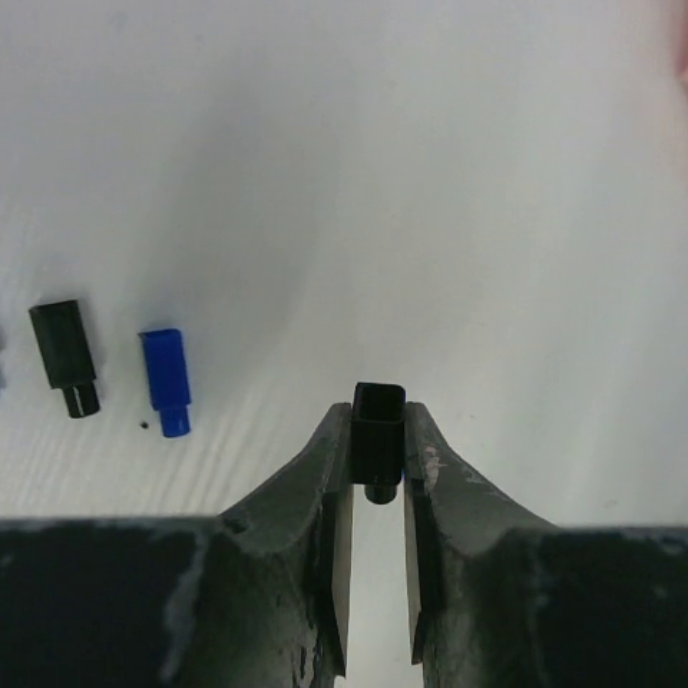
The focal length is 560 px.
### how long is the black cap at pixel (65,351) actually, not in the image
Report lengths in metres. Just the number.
0.033

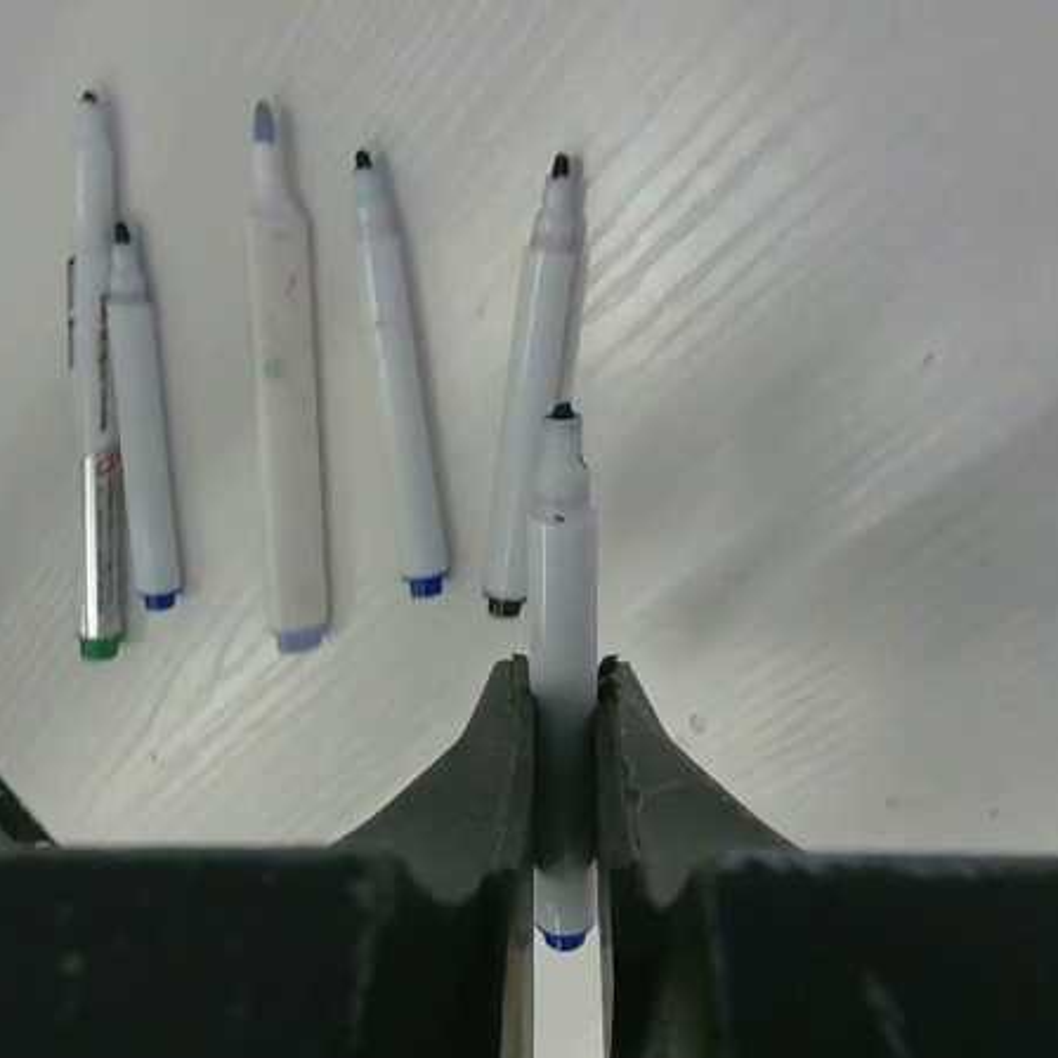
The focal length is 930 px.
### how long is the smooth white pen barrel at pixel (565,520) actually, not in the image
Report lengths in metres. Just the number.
0.073

